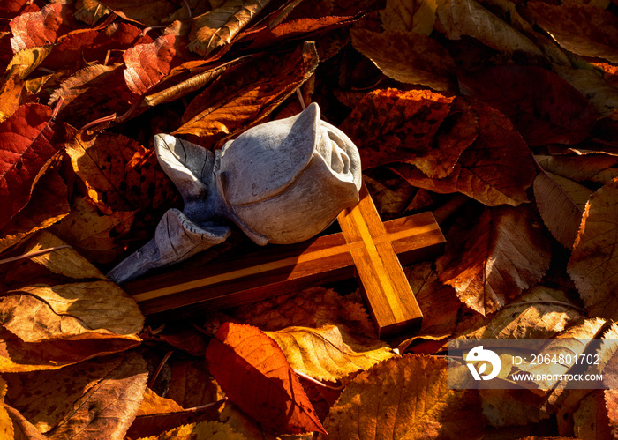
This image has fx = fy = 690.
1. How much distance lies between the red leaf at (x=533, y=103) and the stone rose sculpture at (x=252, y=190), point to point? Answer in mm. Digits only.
206
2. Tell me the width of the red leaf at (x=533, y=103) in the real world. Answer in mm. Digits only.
44
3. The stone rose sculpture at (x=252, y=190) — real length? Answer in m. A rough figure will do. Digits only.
0.16
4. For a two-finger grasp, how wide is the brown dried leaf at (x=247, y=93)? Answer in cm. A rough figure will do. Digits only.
4
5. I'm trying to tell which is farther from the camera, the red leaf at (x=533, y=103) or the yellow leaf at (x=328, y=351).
red leaf
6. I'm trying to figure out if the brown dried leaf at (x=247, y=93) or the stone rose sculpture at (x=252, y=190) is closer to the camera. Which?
stone rose sculpture
